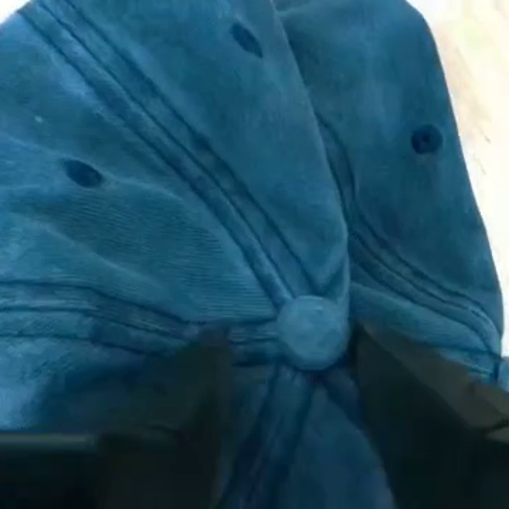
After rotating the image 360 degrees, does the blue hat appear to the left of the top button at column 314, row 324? yes
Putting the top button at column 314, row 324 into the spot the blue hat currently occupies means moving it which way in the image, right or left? left
